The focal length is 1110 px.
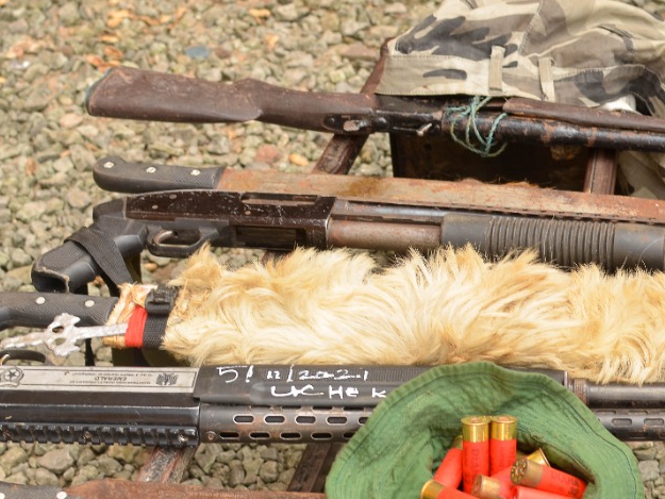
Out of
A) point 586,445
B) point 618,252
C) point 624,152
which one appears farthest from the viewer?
point 624,152

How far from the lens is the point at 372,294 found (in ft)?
8.87

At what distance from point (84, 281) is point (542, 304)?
1.25 meters

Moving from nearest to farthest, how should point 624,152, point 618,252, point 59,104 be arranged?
1. point 618,252
2. point 624,152
3. point 59,104

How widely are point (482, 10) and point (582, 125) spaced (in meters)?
0.54

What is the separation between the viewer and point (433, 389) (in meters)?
2.44

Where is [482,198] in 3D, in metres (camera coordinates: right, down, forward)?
(0.42, -0.14, 3.12)

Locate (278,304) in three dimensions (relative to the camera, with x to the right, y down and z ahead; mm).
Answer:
(-134, 138, 2775)

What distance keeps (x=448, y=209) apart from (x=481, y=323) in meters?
0.59

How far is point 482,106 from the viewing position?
339 centimetres

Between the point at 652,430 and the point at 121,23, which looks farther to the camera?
the point at 121,23

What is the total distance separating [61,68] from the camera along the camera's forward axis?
5.04 metres

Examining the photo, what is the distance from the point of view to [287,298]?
277cm

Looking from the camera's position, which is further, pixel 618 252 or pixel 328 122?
pixel 328 122

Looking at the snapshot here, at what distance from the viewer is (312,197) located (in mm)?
3103

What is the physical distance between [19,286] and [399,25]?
6.73ft

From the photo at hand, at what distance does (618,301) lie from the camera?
8.55 feet

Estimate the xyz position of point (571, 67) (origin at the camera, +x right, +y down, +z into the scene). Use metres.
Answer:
(0.75, -0.57, 3.47)

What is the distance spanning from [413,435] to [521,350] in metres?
0.33

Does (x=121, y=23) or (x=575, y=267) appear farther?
(x=121, y=23)

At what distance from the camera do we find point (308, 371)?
252 centimetres

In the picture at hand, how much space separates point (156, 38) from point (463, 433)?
10.7 feet

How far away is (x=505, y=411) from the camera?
2425mm
